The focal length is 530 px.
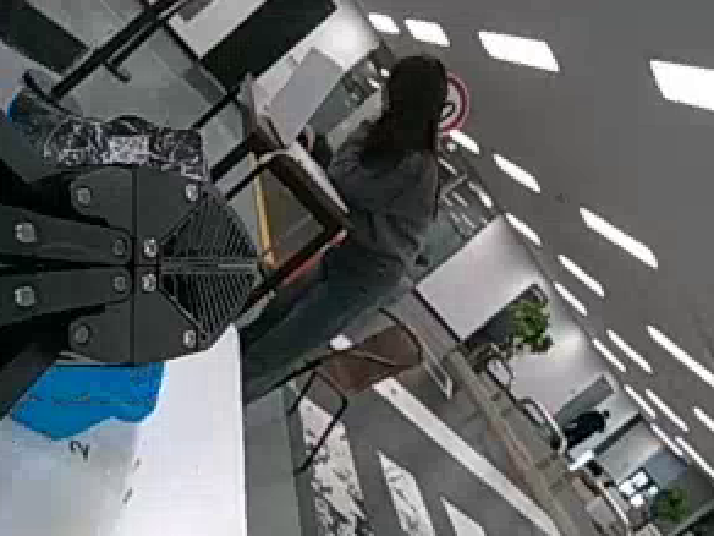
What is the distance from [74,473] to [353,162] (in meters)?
1.28

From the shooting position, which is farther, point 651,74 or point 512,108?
point 512,108

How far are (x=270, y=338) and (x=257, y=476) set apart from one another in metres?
0.61

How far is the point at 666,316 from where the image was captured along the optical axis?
5.70 metres

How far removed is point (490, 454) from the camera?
235.65 inches

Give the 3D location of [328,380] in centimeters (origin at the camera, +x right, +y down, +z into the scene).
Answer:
(-10.5, 45.3, 217.5)

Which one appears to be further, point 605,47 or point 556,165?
point 556,165

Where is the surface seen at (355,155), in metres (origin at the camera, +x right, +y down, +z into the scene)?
(0.002, -0.341, 1.616)

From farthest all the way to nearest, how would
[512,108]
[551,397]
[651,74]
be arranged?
[551,397]
[512,108]
[651,74]

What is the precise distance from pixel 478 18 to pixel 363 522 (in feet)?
13.98

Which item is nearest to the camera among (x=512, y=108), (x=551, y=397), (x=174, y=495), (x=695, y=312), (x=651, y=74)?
(x=174, y=495)

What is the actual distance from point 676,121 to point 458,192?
18.362 ft

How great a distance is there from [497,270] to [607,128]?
4946mm

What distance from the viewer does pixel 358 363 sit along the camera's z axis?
216.8 cm

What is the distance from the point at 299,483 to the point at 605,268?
539.5 centimetres

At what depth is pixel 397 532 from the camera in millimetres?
2494

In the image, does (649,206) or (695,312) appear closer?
(649,206)

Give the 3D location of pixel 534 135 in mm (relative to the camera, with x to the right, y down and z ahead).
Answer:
(1948, -1451, 5613)

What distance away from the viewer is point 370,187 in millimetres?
1614

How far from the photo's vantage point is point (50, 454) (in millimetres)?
454

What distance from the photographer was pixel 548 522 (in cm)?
564.0

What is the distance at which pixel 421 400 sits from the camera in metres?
5.28

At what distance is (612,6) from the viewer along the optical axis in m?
2.81
